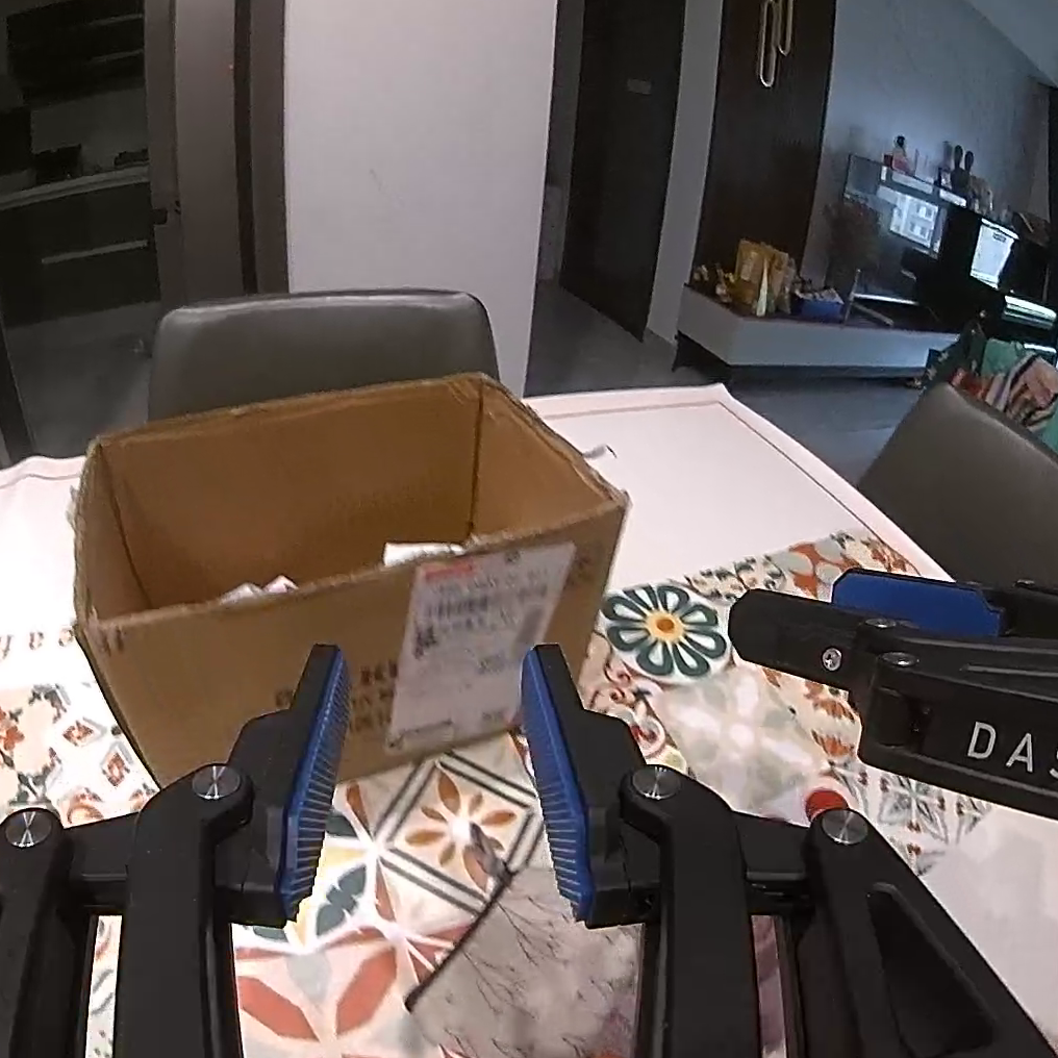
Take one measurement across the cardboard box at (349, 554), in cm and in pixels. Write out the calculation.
Actual size ~ 20.3 cm
Edges: (328, 394), (379, 769)
Size in the image = sqrt((379 - 328)**2 + (769 - 394)**2) = 378 px
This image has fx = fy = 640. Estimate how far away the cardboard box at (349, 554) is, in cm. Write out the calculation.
Depth = focal length * actual size / size in the image = 640 * 20.3 / 378 = 34.4 cm
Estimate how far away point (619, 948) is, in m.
0.21
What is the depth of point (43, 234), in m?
2.59
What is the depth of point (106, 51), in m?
2.32
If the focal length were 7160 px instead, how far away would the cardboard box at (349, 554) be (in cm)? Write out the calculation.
Depth = focal length * actual size / size in the image = 7160 * 20.3 / 378 = 384.5 cm
